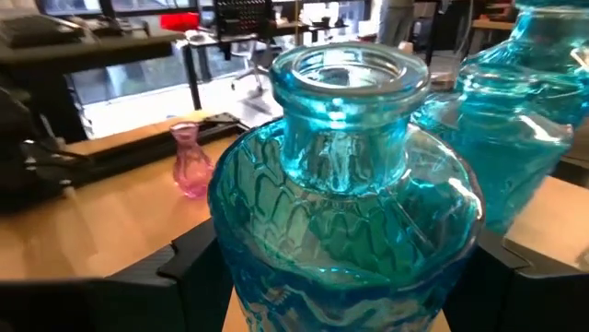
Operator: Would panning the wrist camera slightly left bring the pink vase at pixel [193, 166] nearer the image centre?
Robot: Yes.
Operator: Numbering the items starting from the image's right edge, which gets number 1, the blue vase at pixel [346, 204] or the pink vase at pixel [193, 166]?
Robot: The blue vase.
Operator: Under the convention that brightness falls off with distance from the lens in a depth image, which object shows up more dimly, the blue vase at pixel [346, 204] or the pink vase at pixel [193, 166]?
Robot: The pink vase.
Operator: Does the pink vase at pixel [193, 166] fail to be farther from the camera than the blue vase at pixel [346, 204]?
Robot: No.
